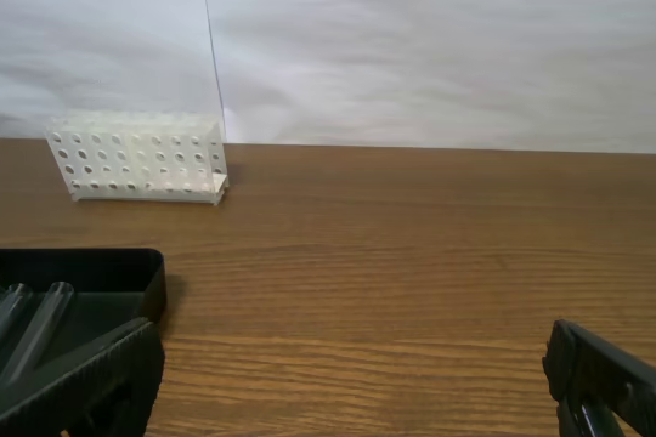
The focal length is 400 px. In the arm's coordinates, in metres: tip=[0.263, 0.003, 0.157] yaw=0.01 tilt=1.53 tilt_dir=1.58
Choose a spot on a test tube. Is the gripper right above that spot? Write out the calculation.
Test tube: at (43, 325)
Going straight down, the gripper lands: below the image
Gap right in the image: about -0.246 m
Gap up in the image: about 0.152 m
Image right, in the arm's axes = (cos(yaw), sin(yaw)) = (cos(0.01), sin(0.01)) = (1.000, 0.010)
Image up, in the arm's axes = (-sin(yaw), cos(yaw)) = (-0.010, 1.000)
Move = gap right * image right + gap up * image up = -0.246 * (1.000, 0.010) + 0.152 * (-0.010, 1.000) = (-0.248, 0.150) m
Goal = tip + move = (0.263, 0.003) + (-0.248, 0.150) = (0.015, 0.153) m
Length of the move = sqrt((-0.248)^2 + 0.150^2) = 0.290 m
Lined up (within 0.02 m)? 0.290 >= 0.02, so no
